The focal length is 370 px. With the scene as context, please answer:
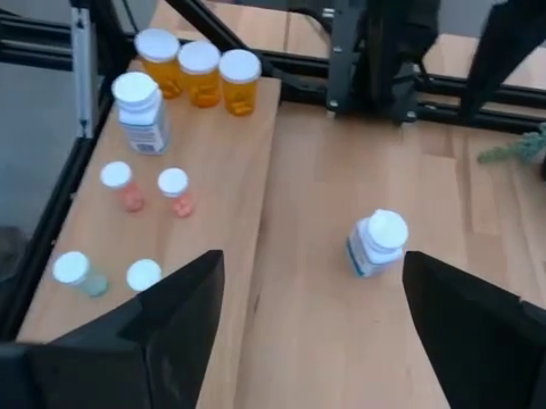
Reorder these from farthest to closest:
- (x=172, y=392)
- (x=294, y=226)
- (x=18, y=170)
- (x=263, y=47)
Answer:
(x=18, y=170), (x=263, y=47), (x=294, y=226), (x=172, y=392)

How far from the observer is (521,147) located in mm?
490

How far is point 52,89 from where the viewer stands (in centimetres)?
152.9

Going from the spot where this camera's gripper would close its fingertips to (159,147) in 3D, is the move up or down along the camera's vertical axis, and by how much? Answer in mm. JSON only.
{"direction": "up", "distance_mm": 81}

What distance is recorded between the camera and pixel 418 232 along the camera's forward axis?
44.3 cm

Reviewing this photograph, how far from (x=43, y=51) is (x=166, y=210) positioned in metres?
0.333

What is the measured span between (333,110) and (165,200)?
0.252 meters

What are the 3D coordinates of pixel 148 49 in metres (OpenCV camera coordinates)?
(-0.136, -0.169, 0.397)

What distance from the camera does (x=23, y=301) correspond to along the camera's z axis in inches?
14.73

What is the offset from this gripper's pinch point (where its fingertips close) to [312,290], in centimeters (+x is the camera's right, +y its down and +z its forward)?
(3.1, 7.7, 29.7)

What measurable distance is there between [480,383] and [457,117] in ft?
1.679

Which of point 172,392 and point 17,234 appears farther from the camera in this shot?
point 17,234

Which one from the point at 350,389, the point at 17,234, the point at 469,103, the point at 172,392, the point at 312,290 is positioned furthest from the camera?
the point at 17,234

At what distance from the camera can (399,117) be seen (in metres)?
0.491

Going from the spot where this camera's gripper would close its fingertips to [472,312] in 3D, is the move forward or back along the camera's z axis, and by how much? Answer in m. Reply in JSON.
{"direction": "back", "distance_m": 0.038}

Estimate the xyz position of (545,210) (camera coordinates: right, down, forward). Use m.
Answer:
(0.353, 0.008, 0.465)

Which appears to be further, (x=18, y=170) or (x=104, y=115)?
(x=18, y=170)

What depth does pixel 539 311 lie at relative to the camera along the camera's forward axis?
0.065 meters

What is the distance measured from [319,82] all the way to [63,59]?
14.15 inches

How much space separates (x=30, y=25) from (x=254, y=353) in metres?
0.553

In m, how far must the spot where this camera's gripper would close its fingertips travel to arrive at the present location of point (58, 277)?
0.260

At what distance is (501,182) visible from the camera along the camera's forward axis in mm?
481

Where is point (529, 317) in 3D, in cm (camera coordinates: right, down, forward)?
(4.5, 2.0, 6.4)

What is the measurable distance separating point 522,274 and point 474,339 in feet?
1.443

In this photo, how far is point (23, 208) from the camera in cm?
129.5

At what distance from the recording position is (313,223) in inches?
17.35

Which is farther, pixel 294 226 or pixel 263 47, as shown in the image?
pixel 263 47
